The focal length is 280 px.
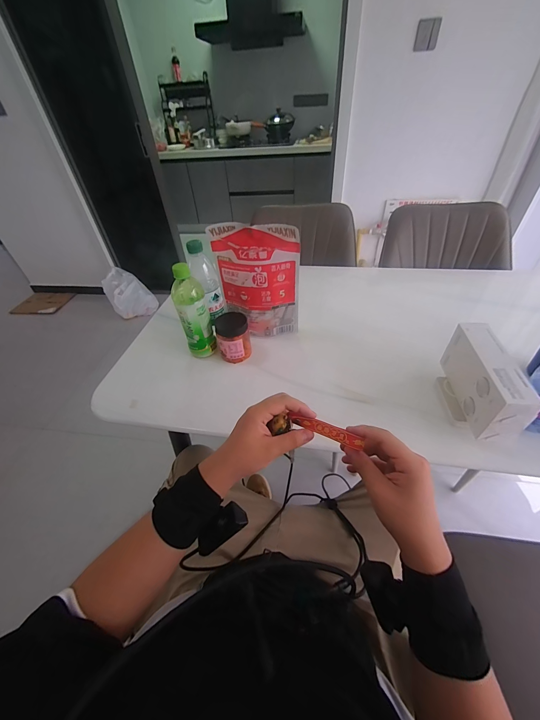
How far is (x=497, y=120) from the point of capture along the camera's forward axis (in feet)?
4.912

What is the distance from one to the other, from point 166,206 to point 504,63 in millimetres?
2016

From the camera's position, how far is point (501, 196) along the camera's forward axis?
165.5 centimetres

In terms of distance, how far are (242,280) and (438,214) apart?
0.791m

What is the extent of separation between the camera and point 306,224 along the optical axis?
1.041 metres

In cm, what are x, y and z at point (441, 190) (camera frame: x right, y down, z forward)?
(108.8, -107.5, 178.1)

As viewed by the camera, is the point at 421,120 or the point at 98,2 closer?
the point at 421,120

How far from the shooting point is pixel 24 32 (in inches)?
59.55

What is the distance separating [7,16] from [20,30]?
0.057m

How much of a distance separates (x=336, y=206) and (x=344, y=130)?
931mm

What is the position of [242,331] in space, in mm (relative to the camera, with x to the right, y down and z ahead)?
(-60, -61, 604)

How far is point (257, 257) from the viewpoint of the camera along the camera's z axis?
0.558m

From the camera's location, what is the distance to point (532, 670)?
1.976 ft

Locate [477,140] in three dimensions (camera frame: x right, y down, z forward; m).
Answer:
(1.161, -1.226, 1.574)

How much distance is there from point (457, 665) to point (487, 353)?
1.292 ft

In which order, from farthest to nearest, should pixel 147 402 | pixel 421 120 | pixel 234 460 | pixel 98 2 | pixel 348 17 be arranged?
1. pixel 98 2
2. pixel 421 120
3. pixel 348 17
4. pixel 147 402
5. pixel 234 460

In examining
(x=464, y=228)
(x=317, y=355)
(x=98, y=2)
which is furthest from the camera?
(x=98, y=2)

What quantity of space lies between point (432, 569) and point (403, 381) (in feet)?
1.223

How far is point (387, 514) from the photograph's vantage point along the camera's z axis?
0.305m

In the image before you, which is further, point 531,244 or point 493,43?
point 531,244

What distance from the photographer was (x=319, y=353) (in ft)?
2.191

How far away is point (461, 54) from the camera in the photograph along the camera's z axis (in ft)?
4.423

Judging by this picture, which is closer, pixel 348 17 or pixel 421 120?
pixel 348 17
